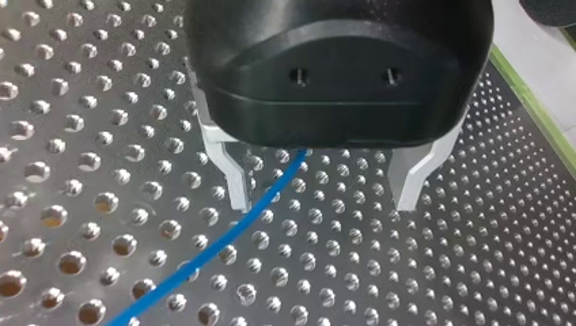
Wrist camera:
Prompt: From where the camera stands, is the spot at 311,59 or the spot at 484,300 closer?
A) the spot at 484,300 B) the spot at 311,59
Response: B

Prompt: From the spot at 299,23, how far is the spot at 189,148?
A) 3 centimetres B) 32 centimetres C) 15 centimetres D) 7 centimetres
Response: C

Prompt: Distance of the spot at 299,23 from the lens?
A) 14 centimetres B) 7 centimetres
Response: B

